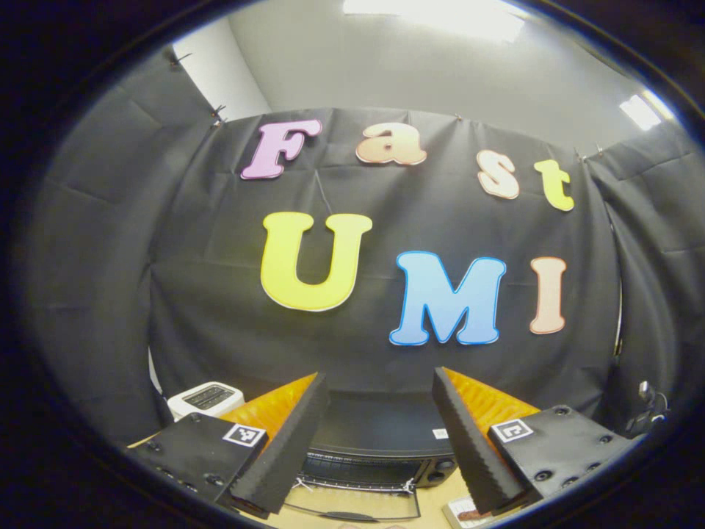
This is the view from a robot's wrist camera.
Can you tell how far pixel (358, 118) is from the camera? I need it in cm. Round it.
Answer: 75 centimeters.
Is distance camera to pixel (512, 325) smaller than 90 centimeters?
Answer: Yes.
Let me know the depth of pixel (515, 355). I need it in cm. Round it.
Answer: 60 centimeters.
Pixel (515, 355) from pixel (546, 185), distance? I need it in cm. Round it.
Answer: 77 centimeters.
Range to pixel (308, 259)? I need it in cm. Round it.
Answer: 69 centimeters.
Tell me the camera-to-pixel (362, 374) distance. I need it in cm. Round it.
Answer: 64 centimeters.
